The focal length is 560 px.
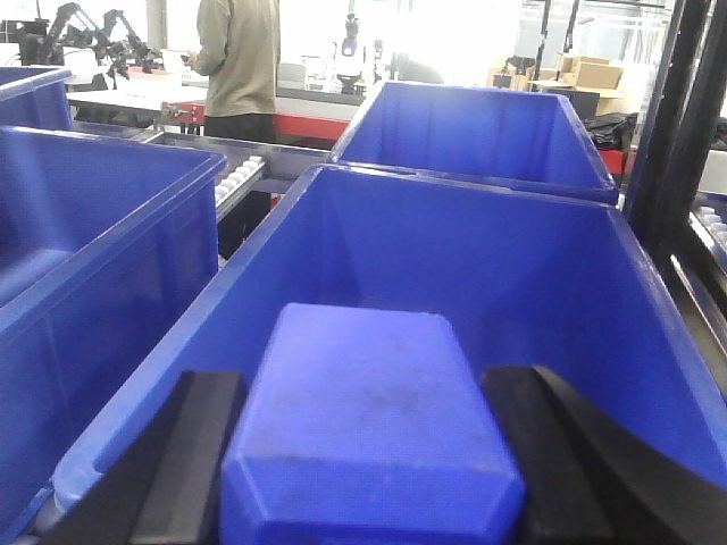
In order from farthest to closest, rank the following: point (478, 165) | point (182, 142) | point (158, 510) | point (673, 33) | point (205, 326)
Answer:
1. point (182, 142)
2. point (478, 165)
3. point (673, 33)
4. point (205, 326)
5. point (158, 510)

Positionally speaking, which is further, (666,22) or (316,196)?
(666,22)

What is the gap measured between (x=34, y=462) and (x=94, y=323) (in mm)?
115

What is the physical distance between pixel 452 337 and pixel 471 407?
0.026 metres

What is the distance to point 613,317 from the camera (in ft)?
1.738

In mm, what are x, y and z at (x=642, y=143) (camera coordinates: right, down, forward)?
(436, -173, 883)

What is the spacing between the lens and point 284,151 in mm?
1210

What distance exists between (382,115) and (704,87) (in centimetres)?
52.9

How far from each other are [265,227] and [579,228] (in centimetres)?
35.7

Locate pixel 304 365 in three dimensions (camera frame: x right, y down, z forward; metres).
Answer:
(-0.010, 0.019, 0.099)

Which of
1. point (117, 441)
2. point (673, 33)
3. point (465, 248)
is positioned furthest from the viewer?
point (673, 33)

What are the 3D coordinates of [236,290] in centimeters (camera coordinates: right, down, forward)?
(-9.8, 2.8, 43.7)

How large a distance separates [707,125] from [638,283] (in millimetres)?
452

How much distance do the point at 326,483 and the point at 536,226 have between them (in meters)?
0.614

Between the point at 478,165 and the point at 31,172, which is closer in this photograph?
the point at 31,172

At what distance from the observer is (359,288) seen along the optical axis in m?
0.718

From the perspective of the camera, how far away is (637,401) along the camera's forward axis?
17.43 inches

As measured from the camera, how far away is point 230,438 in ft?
0.285

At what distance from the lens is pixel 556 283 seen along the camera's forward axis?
2.190ft

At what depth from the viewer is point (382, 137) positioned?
1.100m

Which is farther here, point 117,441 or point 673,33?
point 673,33

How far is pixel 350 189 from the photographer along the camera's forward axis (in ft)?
2.203

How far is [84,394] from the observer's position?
0.486m
